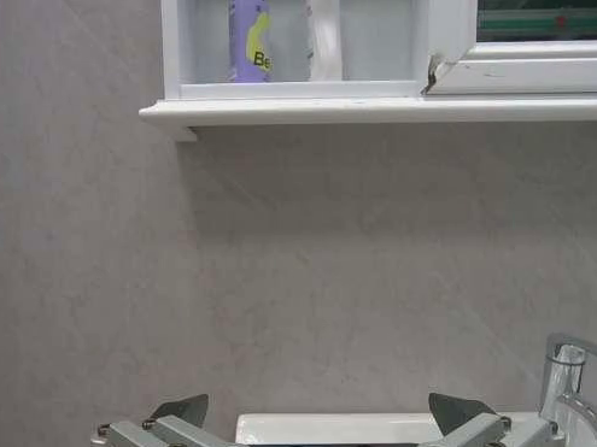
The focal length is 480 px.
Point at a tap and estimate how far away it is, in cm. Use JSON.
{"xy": [562, 401], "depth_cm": 55.2}
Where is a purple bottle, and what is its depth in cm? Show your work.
Position in the image: (243, 17)
Edge pixels: (231, 41), (267, 40)
Apparent size = √((267 - 231)² + (41 - 40)²) = 36 px
Actual size ≈ 3.9 cm
Depth = focal length × actual size / apparent size = 480 × 3.9 / 36 = 52.0 cm
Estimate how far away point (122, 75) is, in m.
0.61
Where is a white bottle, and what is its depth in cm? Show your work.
Position in the image: (329, 35)
Edge pixels: (310, 40), (340, 38)
Apparent size = √((340 - 310)² + (40 - 38)²) = 30 px
Actual size ≈ 3.5 cm
Depth = focal length × actual size / apparent size = 480 × 3.5 / 30 = 56.0 cm
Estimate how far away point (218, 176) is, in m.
0.62
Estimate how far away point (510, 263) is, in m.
0.62
